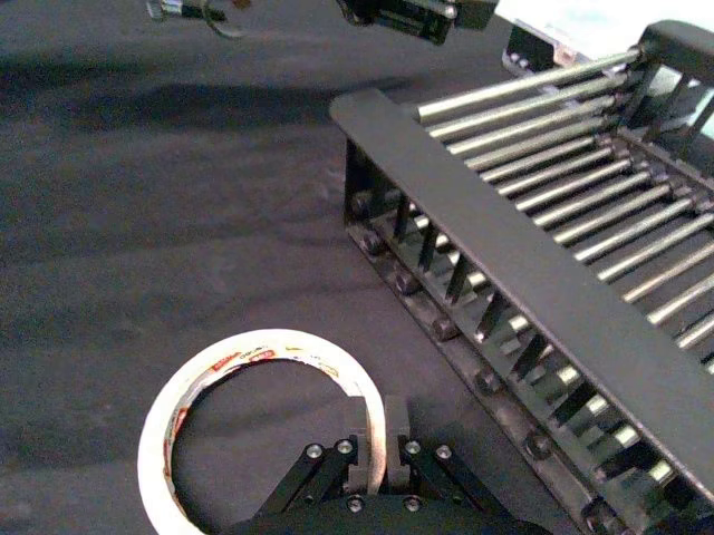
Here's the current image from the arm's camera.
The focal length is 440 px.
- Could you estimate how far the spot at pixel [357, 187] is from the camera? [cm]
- The spot at pixel [357, 187] sits about 24.4 centimetres away.
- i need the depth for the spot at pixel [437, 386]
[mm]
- About 202 millimetres from the camera.
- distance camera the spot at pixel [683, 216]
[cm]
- That's 28.2 centimetres.
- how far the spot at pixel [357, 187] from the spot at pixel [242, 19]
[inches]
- About 14.4 inches apart.
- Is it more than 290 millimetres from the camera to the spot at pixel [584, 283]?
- nope
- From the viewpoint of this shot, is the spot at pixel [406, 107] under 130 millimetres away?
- nope
